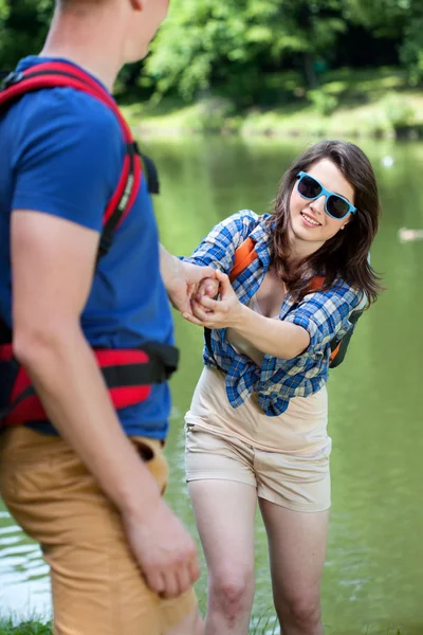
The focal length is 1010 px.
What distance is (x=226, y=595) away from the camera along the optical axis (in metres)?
3.03

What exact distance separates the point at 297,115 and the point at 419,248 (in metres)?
19.5

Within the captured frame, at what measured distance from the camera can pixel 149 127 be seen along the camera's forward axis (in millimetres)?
36469

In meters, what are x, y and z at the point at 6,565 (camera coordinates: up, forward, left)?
(-1.18, 4.79, 0.97)

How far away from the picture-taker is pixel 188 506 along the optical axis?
5453 mm

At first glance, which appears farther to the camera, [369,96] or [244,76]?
[244,76]

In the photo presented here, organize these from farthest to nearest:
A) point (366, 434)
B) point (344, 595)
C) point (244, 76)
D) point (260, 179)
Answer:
point (244, 76) → point (260, 179) → point (366, 434) → point (344, 595)

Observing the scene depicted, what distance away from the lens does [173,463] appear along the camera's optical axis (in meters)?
6.04

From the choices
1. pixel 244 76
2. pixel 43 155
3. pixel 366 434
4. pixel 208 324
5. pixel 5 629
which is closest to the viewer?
pixel 43 155

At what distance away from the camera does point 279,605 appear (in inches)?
131

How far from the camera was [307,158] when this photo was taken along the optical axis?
3363mm

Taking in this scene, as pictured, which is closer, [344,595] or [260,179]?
[344,595]

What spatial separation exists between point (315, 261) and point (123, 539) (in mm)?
1811

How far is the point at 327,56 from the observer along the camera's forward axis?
39344mm

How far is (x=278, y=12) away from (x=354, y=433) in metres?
30.0

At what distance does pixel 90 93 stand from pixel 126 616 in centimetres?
86

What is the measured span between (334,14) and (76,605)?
3951 centimetres

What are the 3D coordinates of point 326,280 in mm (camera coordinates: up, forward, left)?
(118, 3258, -370)

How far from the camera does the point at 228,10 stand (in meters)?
35.2

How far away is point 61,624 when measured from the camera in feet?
5.59

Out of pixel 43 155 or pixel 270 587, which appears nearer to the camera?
pixel 43 155

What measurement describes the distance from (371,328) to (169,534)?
7624mm

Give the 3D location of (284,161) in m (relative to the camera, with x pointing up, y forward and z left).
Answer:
(3.51, 22.69, -1.65)
